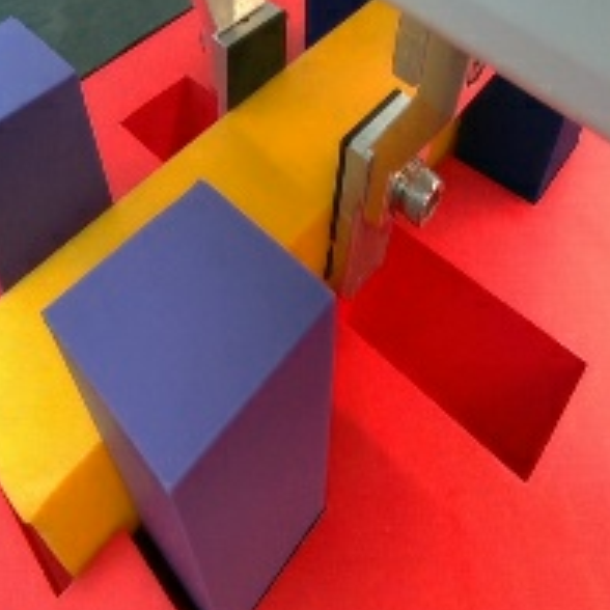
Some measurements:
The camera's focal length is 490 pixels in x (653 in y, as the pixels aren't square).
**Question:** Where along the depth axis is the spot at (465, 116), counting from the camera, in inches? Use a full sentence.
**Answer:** The range from the camera to the spot at (465, 116) is 6.4 inches.

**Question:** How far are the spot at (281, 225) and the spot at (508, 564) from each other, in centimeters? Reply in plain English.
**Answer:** Straight-line distance, the spot at (281, 225) to the spot at (508, 564): 7.4 centimeters.

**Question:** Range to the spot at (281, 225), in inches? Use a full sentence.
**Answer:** The estimated depth of the spot at (281, 225) from the camera is 4.5 inches.

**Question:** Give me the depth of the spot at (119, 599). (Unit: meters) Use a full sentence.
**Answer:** Relative to the camera, the spot at (119, 599) sits at a depth of 0.099 meters.

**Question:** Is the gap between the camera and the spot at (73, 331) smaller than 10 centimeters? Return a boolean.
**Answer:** True

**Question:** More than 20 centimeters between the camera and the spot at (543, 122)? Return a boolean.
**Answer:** False

